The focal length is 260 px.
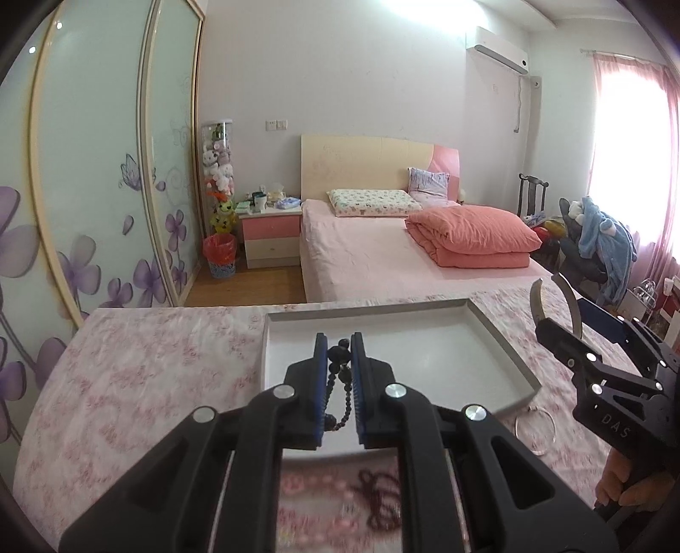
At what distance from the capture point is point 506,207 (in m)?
2.594

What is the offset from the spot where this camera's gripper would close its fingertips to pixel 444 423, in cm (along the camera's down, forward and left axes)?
(0.8, -6.7, -3.1)

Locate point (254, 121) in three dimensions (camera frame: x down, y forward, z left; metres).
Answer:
(-1.256, 1.748, 0.679)

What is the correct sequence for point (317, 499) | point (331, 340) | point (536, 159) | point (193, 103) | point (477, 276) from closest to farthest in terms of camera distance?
point (317, 499) → point (331, 340) → point (477, 276) → point (193, 103) → point (536, 159)

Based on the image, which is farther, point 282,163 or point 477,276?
point 282,163

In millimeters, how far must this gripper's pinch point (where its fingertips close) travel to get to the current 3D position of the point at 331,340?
228

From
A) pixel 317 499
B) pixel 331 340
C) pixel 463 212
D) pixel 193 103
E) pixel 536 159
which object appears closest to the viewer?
pixel 317 499

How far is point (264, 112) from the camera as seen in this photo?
1733mm

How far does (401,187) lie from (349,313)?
205.9 centimetres

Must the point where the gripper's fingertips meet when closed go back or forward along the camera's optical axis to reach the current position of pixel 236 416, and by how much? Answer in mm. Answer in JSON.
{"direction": "back", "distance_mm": 66}

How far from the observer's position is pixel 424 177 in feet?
6.713

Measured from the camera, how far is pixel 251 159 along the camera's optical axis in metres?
1.901

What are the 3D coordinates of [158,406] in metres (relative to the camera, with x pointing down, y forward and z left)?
(0.154, 0.228, 0.216)

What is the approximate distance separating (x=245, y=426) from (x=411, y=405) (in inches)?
1.78

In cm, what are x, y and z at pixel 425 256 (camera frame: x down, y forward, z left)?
(-11.2, 132.1, -45.4)

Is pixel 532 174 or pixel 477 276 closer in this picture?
pixel 477 276

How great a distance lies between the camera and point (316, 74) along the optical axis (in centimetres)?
164.2

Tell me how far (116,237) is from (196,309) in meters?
0.909

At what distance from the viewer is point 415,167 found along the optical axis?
2.111m

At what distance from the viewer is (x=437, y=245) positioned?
4.181 ft

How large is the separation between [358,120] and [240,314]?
81.45 inches

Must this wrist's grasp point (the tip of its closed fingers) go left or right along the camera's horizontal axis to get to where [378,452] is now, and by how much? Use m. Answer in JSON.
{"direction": "right", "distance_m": 0.036}

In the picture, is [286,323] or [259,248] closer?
[286,323]

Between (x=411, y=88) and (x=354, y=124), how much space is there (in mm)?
662

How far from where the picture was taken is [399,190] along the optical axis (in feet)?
6.961

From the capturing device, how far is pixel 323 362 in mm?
97

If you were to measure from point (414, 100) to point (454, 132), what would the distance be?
1.699 feet
